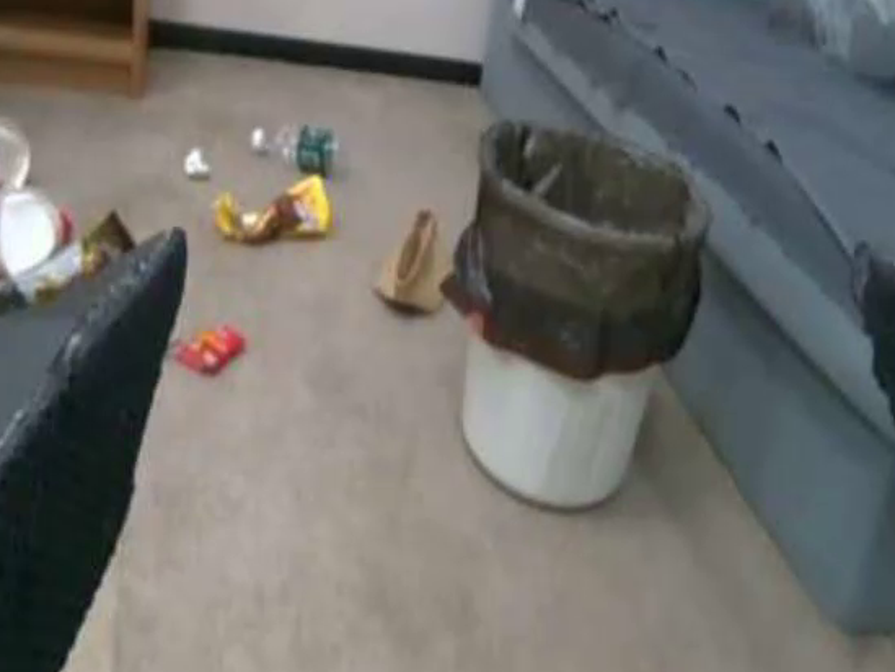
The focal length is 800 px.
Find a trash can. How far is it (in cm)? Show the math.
Location: (573, 282)
Edges: (446, 290), (679, 347)
Size in pixels = √((679 − 446)² + (347 − 290)²) = 240 px
Actual size ≈ 24.1 cm
Distance from the camera = focal length × actual size ÷ size in pixels = 800 × 24.1 ÷ 240 = 80.3 cm
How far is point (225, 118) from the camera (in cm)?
154.9
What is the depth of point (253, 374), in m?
0.94
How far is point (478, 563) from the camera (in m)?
0.78
